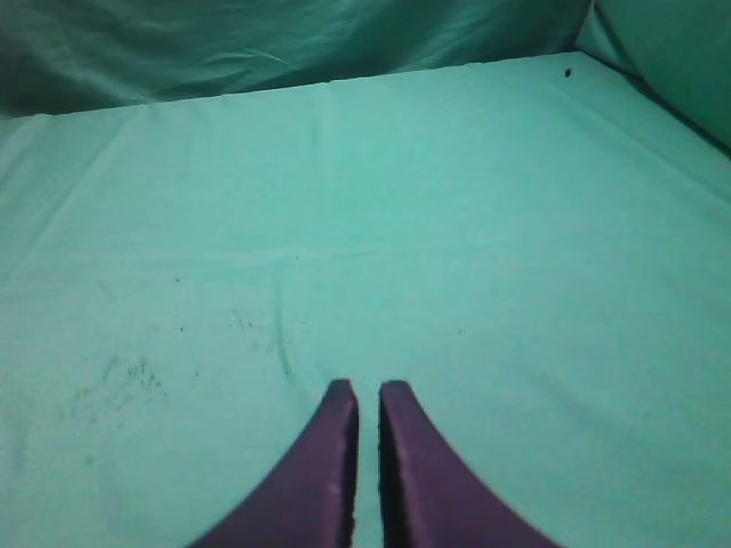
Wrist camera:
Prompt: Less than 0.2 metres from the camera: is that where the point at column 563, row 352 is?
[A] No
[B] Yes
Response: [A] No

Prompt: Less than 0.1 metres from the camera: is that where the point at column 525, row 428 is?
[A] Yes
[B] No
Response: [B] No

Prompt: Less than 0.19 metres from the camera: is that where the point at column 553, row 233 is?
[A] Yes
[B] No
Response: [B] No

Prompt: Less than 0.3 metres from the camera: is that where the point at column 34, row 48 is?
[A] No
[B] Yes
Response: [A] No

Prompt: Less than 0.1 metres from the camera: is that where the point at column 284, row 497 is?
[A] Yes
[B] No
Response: [A] Yes

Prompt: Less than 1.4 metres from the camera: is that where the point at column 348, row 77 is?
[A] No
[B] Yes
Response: [B] Yes

